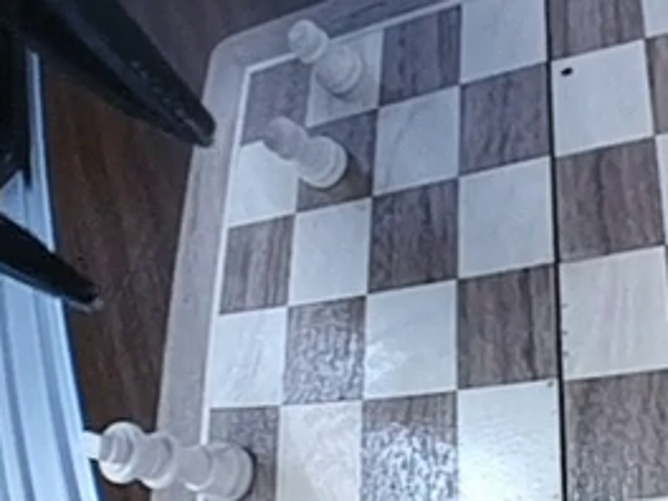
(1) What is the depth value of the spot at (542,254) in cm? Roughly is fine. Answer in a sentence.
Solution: Its depth is about 22 cm.
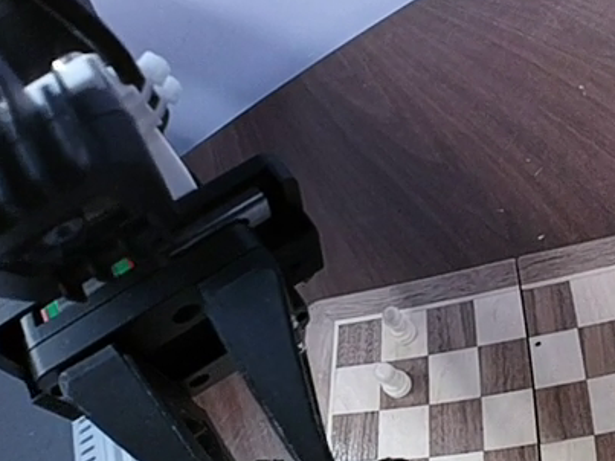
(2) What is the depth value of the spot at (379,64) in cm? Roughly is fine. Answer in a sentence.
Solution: Its depth is about 53 cm.
